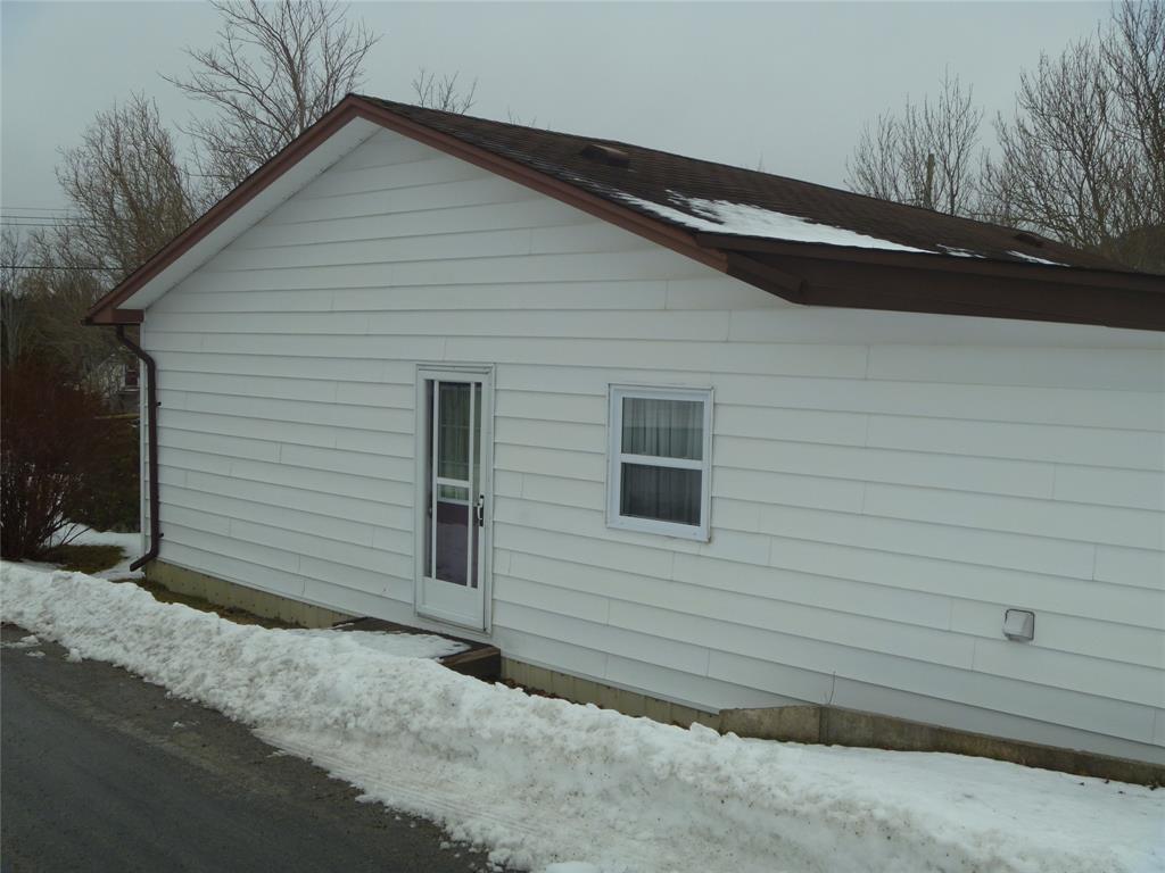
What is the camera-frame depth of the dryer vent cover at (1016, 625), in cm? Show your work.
Opposite edges: (1019, 608), (1019, 642)
Actual span across the view: about 18.3 cm
Span in the image = 642 - 608 = 34 px
Focal length: about 1180 px
Distance from the camera = focal length * actual span / span in the image = 1180 * 18.3 / 34 = 635.1 cm
